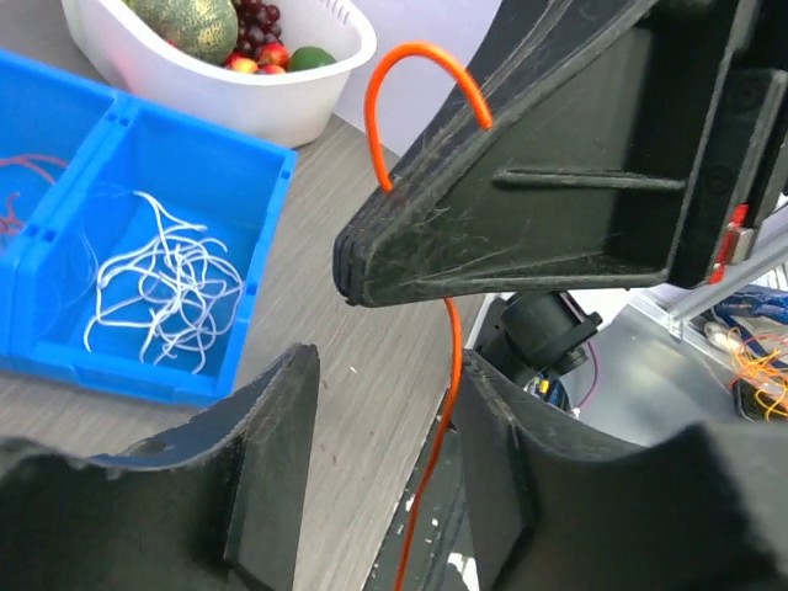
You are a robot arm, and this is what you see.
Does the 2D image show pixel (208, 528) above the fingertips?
No.
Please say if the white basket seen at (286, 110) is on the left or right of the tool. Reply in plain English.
Left!
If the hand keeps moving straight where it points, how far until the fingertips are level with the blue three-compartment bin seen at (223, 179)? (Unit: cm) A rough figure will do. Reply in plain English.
It's 32 cm.
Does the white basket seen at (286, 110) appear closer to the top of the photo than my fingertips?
Yes.
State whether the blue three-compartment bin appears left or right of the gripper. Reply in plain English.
I'd say left.
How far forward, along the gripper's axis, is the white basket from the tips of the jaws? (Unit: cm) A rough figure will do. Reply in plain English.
That'd be 41 cm.
